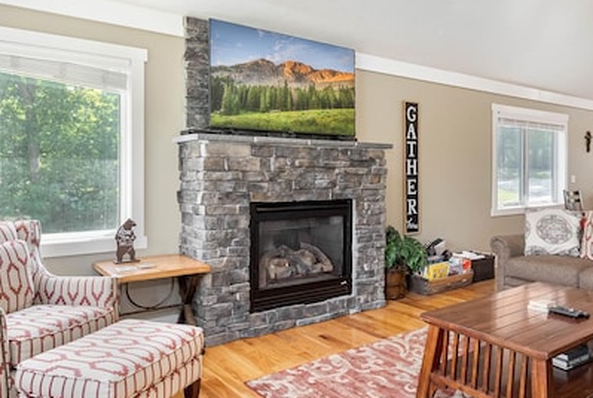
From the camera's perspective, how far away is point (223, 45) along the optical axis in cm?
389

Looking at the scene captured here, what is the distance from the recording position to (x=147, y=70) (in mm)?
3725

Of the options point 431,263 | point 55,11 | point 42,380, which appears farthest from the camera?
point 431,263

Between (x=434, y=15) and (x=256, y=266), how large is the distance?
9.22ft

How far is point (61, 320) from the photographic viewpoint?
2648 millimetres

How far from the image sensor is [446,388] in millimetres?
2582

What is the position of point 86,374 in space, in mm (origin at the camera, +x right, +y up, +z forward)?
(-842, -710, 2130)

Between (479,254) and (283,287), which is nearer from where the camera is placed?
(283,287)

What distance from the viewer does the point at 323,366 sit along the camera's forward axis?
320 cm

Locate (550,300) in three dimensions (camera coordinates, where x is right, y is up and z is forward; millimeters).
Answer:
(1514, -604, 2844)

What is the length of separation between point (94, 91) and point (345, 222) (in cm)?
226

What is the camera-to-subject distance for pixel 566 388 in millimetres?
2335

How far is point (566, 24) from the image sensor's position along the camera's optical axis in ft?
16.6

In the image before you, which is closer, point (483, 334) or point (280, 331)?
point (483, 334)

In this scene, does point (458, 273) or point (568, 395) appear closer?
point (568, 395)

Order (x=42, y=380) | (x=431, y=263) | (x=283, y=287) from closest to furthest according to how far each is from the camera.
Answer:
(x=42, y=380) → (x=283, y=287) → (x=431, y=263)

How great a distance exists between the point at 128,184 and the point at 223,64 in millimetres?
1169

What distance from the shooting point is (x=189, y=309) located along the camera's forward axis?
364cm

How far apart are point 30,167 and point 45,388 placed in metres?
1.77

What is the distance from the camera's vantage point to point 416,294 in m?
4.88

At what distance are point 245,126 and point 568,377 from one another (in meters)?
2.80

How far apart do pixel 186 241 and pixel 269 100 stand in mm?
1323

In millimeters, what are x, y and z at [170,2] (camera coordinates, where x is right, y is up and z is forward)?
(-925, 1461, 3650)
